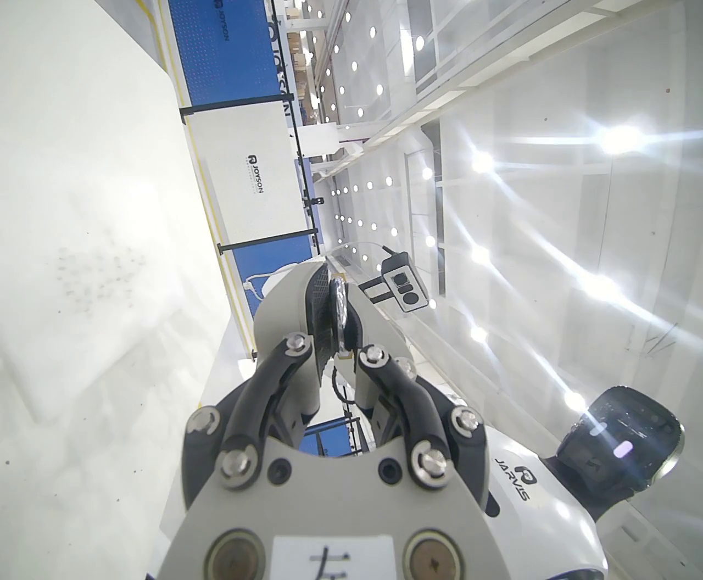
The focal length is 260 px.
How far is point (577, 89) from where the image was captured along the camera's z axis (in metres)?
4.104

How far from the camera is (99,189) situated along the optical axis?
27.1 cm

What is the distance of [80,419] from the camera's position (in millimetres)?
204

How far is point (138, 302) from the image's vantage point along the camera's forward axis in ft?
1.027

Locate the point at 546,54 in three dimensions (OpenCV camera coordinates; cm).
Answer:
(358.8, -413.6, 413.6)

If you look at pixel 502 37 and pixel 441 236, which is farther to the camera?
pixel 441 236

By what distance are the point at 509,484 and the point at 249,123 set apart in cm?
337.7

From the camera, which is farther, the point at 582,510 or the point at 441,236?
the point at 441,236

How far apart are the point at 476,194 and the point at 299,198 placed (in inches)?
201.16

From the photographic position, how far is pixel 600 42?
357.2cm

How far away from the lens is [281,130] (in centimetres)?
282.0

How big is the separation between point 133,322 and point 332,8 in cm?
1147.2

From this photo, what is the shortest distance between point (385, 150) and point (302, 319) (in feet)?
31.541

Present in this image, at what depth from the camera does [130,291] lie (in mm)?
302

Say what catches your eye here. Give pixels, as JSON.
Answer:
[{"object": "steel shackle", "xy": [338, 314]}]

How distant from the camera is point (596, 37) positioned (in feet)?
11.334

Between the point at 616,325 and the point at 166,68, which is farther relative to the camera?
the point at 616,325

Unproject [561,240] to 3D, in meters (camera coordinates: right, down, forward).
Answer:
(4.340, -0.983, 5.007)
